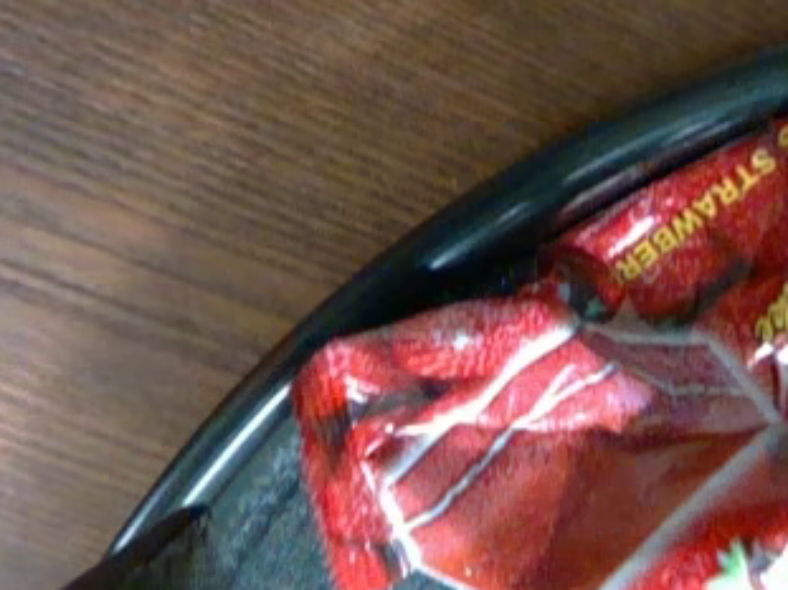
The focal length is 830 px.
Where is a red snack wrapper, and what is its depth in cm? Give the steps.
Location: (578, 439)
Edges: (594, 218), (786, 551)
Size in pixels = sqrt((786 - 594)**2 + (551 - 218)**2) = 384 px
True size ~ 5.3 cm
Distance from the camera = focal length * true size / size in pixels = 830 * 5.3 / 384 = 11.5 cm
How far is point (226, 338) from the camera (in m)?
0.139
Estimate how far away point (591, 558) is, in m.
0.115
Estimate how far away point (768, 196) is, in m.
0.119
